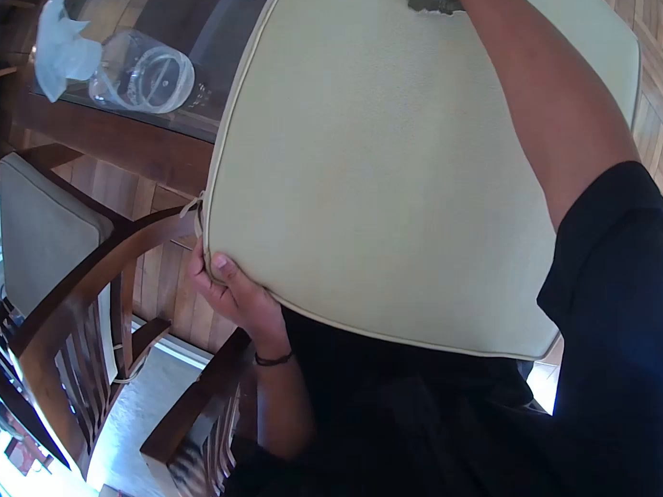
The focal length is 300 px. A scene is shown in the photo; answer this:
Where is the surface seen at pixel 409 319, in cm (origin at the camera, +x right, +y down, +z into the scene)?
(8.2, 7.7, 30.3)

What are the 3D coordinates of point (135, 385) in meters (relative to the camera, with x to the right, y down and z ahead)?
(-1.114, 0.743, 1.240)

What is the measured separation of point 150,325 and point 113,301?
0.463m

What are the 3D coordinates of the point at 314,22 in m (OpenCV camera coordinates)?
(-0.024, -0.199, 0.207)

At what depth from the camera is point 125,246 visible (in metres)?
0.485

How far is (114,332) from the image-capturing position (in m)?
0.564

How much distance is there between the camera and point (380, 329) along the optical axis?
0.312 meters

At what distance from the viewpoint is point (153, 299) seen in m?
1.024

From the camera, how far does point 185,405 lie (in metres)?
0.280

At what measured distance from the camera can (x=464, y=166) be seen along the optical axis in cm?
24.5

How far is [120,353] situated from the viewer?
59.8 cm

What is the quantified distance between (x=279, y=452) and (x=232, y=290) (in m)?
0.232

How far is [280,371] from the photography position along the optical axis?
333mm

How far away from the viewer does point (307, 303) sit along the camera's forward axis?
312 mm
